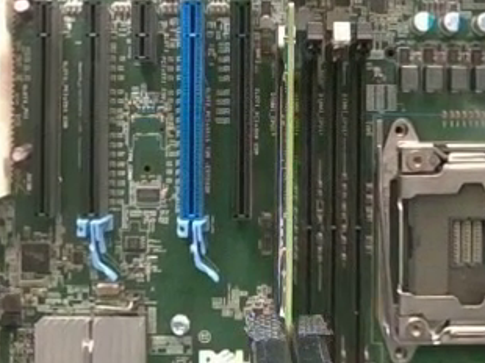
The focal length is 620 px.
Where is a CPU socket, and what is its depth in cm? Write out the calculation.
Location: (462, 252)
Edge pixels: (467, 143), (467, 345)
Apparent size = 345 - 143 = 202 px
Actual size ≈ 8.4 cm
Distance = focal length · actual size / apparent size = 620 · 8.4 / 202 = 25.8 cm
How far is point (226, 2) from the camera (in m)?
0.263
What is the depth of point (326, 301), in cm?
25.8
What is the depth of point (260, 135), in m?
0.263
